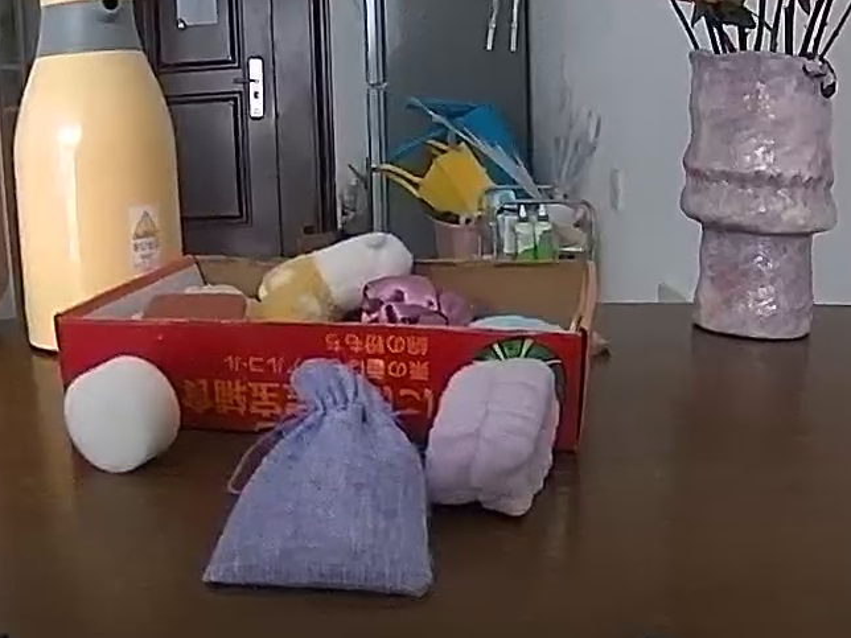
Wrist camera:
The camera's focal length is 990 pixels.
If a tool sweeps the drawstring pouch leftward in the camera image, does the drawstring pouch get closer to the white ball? Yes.
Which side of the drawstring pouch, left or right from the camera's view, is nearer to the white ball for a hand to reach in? Left.
